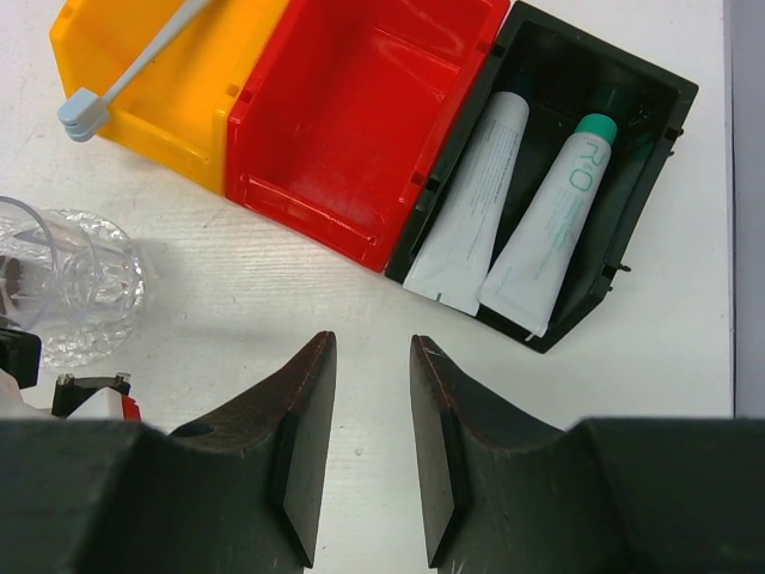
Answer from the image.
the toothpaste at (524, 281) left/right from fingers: right by 3.7 in
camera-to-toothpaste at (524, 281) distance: 11.7 in
